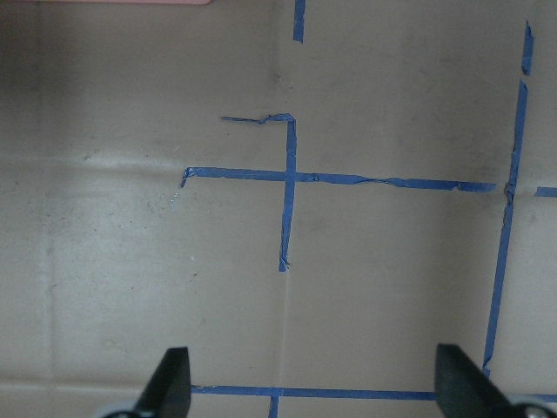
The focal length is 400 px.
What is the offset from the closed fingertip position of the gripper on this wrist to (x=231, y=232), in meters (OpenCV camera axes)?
(-0.064, -0.033, 0.266)

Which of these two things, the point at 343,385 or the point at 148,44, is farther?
the point at 343,385

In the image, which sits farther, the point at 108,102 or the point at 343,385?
the point at 343,385

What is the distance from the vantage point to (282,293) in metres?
0.438

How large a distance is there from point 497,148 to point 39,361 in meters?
0.541

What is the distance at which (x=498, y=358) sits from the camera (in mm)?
459

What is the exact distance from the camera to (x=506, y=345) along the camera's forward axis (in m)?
0.457

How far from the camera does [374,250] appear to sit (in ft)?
1.430

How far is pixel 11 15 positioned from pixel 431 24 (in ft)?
1.354

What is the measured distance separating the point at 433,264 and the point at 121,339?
348 millimetres

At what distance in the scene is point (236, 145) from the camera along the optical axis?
16.33 inches

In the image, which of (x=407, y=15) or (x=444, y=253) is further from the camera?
(x=444, y=253)

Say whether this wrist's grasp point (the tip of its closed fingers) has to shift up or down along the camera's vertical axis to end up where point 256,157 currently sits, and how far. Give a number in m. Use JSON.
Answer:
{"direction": "up", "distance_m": 0.111}

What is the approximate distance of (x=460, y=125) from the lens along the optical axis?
0.422m

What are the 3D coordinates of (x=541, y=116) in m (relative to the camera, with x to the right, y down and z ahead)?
(0.276, -0.098, 0.425)

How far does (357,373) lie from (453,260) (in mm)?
164

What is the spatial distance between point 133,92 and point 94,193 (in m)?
0.110

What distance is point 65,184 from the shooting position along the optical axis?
0.412 metres

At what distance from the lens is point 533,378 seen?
0.464 meters

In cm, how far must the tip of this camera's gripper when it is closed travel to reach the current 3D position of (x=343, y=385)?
33.2

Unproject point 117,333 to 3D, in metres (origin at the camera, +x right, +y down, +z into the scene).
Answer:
(-0.176, 0.135, 0.436)

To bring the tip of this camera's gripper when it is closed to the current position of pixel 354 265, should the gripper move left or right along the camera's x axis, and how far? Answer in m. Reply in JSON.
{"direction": "right", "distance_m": 0.068}

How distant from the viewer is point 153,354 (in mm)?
440

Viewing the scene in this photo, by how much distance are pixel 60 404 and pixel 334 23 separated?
500 mm

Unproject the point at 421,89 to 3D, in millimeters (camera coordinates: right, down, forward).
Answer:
(145, -123, 415)
